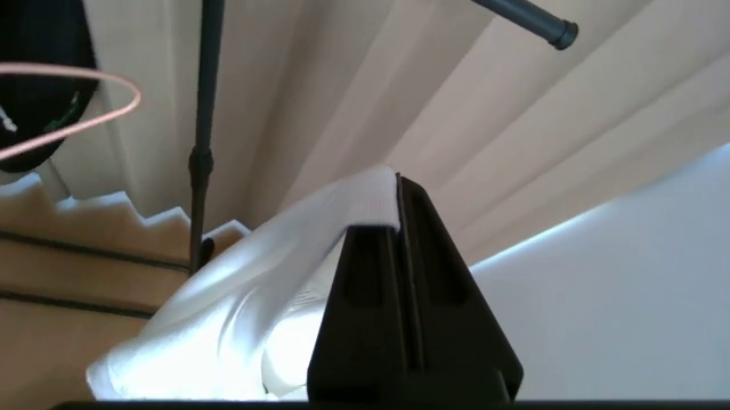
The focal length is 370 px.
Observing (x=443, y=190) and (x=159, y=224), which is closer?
(x=443, y=190)

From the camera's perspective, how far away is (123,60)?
27.72 inches

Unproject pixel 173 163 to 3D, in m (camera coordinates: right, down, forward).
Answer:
(-0.546, -0.123, 1.063)

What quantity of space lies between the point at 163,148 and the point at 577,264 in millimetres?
1189

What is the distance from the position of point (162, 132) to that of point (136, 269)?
0.510m

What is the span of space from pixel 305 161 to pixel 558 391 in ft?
2.998

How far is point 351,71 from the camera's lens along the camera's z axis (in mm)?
687

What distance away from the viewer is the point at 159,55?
733 millimetres

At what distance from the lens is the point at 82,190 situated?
1.133m

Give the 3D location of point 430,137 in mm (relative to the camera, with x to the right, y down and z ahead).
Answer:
(149, -154, 828)

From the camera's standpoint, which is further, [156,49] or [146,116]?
[146,116]

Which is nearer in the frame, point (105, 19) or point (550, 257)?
point (105, 19)

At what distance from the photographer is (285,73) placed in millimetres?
757

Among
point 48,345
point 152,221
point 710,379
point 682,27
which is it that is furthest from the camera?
point 152,221

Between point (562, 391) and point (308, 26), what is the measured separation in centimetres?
108.2

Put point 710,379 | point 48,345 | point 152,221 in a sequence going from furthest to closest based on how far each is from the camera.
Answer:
1. point 152,221
2. point 48,345
3. point 710,379

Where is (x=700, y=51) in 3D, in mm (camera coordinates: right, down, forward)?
(558, -256, 608)

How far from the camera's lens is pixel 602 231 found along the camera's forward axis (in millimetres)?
1002

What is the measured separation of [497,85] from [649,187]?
54.2cm

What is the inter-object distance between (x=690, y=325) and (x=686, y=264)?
128 mm

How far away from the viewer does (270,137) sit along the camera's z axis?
932mm

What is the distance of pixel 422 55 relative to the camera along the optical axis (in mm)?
656

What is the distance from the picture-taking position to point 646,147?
815 millimetres
